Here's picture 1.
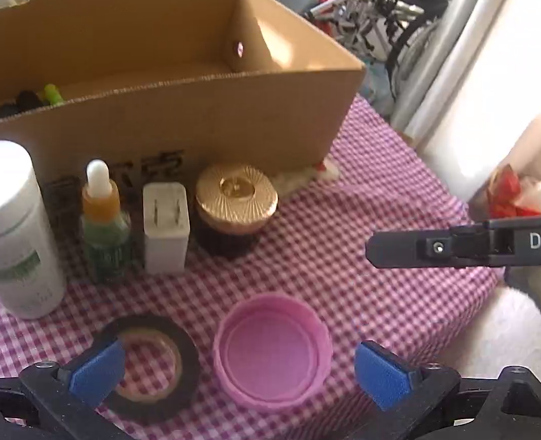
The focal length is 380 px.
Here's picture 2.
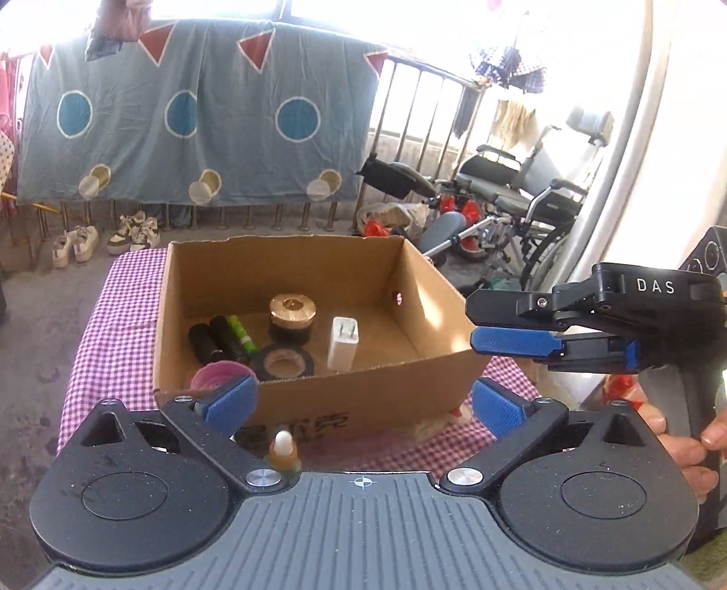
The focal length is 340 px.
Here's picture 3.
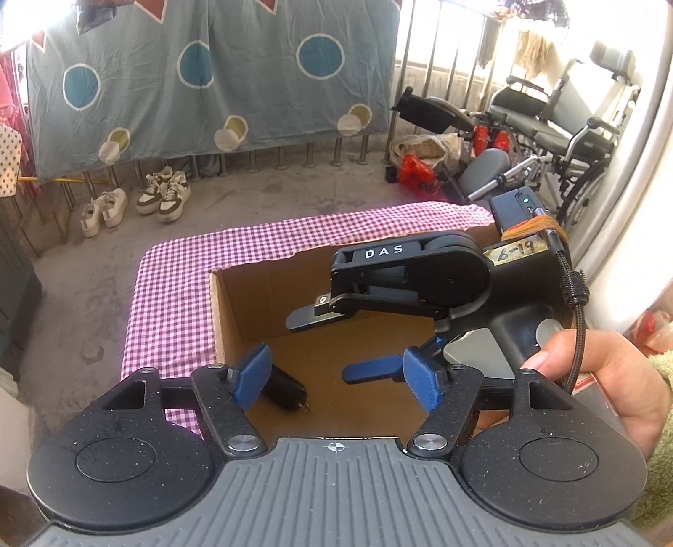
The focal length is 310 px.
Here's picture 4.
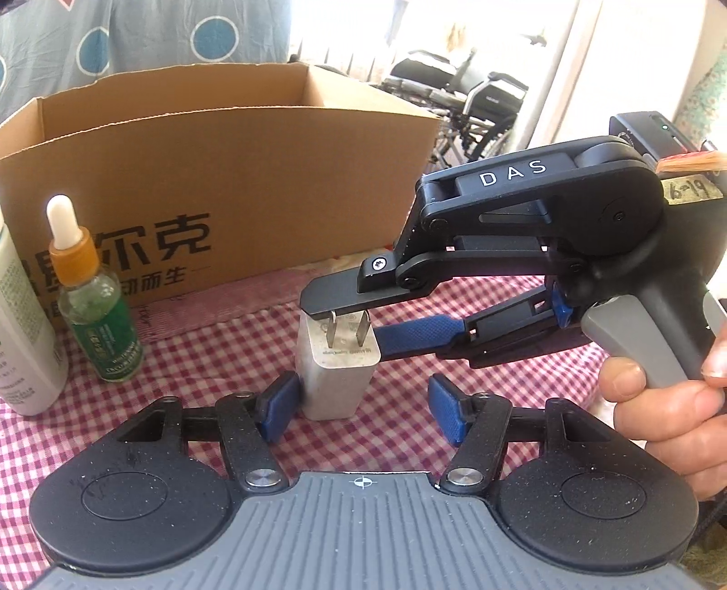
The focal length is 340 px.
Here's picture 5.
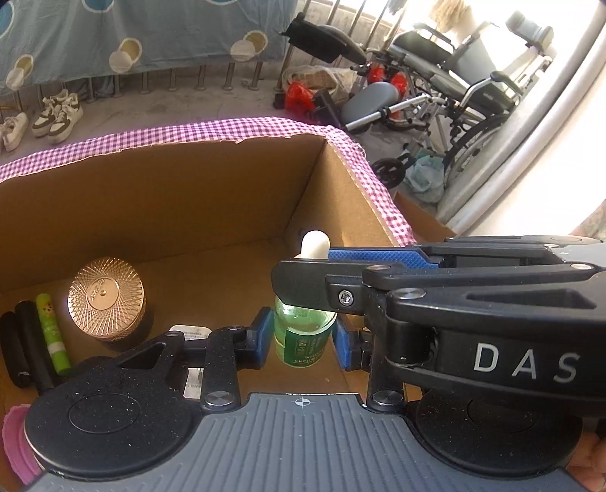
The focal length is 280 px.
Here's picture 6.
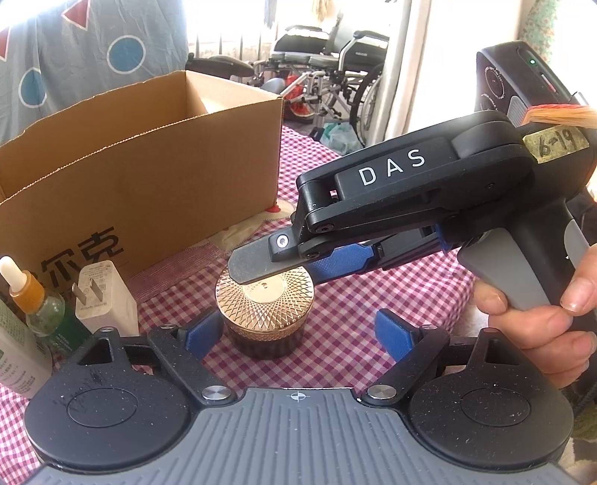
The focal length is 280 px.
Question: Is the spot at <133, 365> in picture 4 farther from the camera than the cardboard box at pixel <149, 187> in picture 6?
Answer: No.

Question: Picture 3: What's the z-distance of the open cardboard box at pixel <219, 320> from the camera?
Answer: 0.195 meters.

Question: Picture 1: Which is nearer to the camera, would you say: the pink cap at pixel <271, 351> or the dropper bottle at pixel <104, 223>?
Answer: The dropper bottle.

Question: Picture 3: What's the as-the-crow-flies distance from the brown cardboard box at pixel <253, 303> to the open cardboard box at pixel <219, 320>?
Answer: 0.071 meters.

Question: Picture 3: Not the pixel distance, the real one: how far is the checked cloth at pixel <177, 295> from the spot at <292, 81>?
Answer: 1.141 meters.

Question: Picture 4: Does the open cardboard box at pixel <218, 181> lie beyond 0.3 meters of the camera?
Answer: No.

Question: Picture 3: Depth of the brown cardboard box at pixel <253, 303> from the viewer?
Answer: 0.266 meters.

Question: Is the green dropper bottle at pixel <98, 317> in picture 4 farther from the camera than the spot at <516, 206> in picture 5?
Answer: No.

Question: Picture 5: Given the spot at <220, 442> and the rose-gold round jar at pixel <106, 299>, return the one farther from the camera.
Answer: The rose-gold round jar at pixel <106, 299>.

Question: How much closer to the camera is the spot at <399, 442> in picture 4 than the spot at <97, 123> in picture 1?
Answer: 0.031 meters.

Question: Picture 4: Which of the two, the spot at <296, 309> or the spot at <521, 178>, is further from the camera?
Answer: The spot at <296, 309>.

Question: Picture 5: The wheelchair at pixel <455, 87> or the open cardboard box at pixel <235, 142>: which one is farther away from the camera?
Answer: The wheelchair.

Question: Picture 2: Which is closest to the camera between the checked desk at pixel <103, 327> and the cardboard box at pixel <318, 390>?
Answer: The cardboard box.

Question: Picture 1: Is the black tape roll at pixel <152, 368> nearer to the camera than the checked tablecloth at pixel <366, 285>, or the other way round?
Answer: The black tape roll.

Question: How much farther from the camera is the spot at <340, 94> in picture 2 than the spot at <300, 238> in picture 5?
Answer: 1.084 meters.

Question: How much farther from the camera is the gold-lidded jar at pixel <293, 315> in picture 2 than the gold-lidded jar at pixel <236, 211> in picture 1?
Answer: 0.129 meters.

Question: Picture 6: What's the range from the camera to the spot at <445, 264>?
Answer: 0.234 meters.

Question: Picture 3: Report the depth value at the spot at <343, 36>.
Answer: 1.020 meters.

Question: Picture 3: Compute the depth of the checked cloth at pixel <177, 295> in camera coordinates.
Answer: 0.334 meters.

